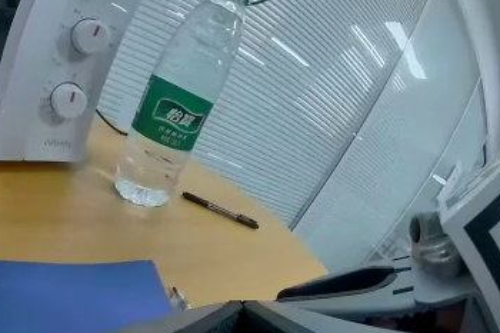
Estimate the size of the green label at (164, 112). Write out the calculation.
Actual size ≈ 7.8 cm
Edge pixels: (140, 101), (198, 129)
Size in the image = √((198 − 140)² + (129 − 101)²) = 64 px
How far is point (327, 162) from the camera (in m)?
1.019
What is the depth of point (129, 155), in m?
0.258
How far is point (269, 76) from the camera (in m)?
0.728
